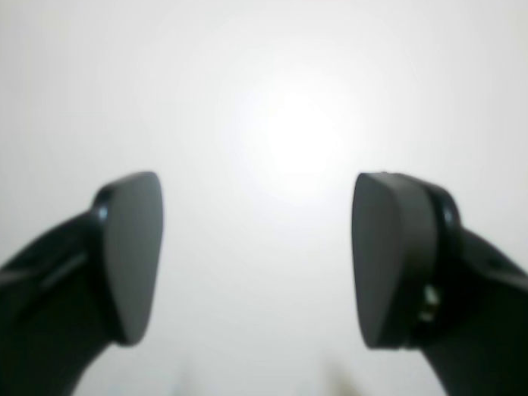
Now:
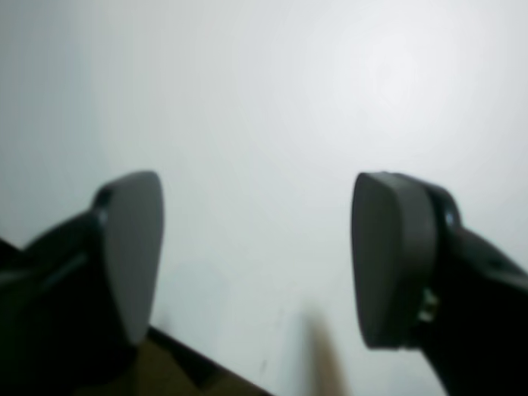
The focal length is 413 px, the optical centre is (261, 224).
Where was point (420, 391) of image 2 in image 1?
out of view
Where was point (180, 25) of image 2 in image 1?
[34, 221]
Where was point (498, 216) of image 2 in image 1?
[318, 374]
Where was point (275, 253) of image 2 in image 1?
out of view
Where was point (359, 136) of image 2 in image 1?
[196, 312]
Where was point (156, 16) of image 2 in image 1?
[12, 214]
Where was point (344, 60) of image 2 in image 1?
[176, 244]
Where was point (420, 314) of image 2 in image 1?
on the gripper
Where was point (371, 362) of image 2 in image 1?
out of view
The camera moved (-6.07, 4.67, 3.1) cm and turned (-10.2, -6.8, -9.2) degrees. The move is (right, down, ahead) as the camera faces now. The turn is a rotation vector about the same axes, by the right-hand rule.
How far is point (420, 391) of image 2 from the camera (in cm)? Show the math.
Same point in image 1: out of view, so can't triangulate
Depth ≈ 18.1 cm
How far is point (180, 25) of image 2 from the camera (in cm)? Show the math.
Same point in image 1: (34, 221)
Lens distortion: small
With the camera's turn undone = (34, 221) rotated by (10.2, 6.8, 9.2) degrees = (99, 117)
Disparity in y = 117 - 25 = 92 px
Pixels from centre = 117 - 224 = -107 px
Depth = (focal length · move down - pixels from centre · move ahead) / disparity = (413 · 4.67 - (-107) · 3.1) / 92 = (1928.71 - (-331.7)) / 92 = 2260.41 / 92 = 24.6 cm
